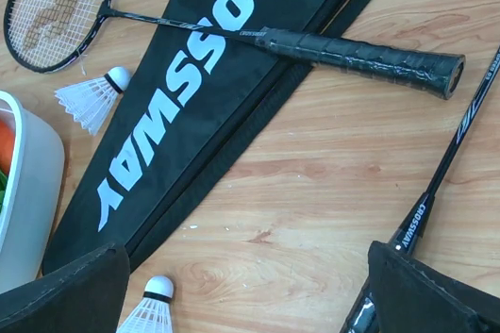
With y measured upward from the image's bottom edge, which of the white shuttlecock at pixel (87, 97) or the round cap at pixel (159, 286) comes first when sorting by y descending?
the white shuttlecock

After mirroring the image top-to-bottom, which would appear higher, the white shuttlecock or the round cap at pixel (159, 286)?
the round cap

Is there more horizontal room between the round cap at pixel (159, 286) and the left edge of the photo than between it and the right edge?
no

Would you be wrong to say the white shuttlecock is in neither the centre nor the left of the picture?
yes

Reading the camera's view from left to right, is the gripper reached after the white shuttlecock?
yes

